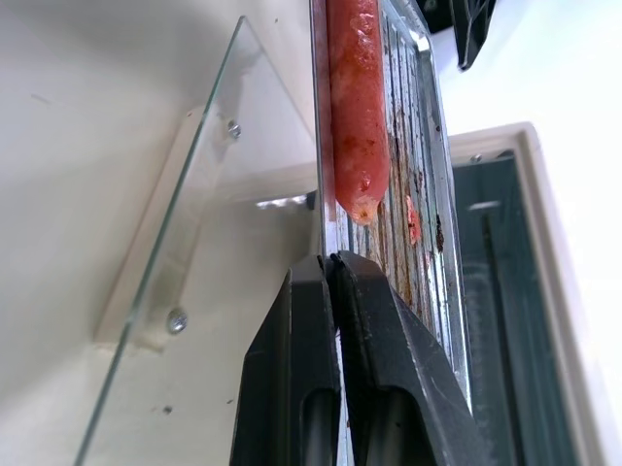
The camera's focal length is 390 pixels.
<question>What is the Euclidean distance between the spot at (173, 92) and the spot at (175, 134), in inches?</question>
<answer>They're about 1.1 in apart.</answer>
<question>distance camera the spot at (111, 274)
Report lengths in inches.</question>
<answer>Roughly 6.9 in.</answer>
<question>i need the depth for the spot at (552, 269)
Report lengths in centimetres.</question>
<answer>Close to 21.5 cm.</answer>
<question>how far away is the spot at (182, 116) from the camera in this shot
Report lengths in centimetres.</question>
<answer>The depth is 23.3 cm.</answer>
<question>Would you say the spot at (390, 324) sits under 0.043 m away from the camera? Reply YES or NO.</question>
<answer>NO</answer>
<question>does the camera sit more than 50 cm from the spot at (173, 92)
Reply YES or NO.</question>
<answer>NO</answer>
